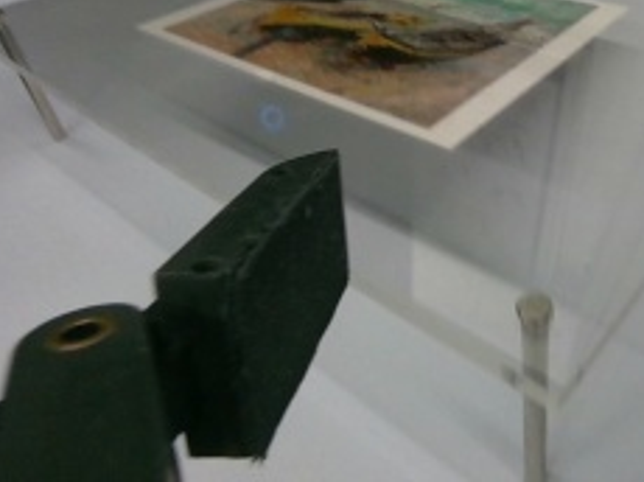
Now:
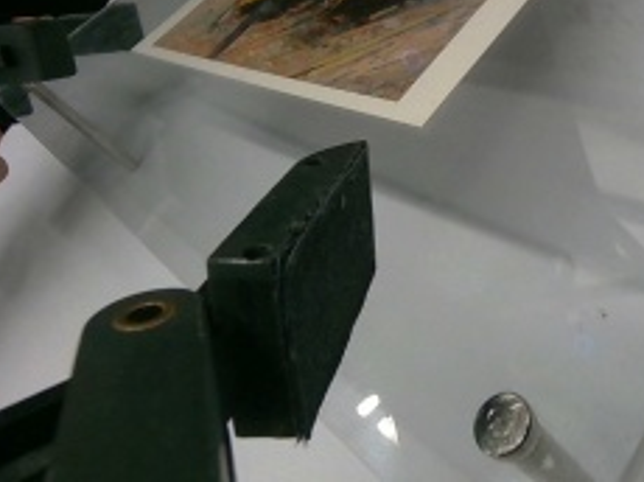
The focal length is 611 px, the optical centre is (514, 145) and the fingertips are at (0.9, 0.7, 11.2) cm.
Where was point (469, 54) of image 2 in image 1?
[482, 113]
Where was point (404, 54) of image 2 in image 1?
[429, 100]
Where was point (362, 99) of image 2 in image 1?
[397, 121]
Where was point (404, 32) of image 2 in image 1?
[427, 85]
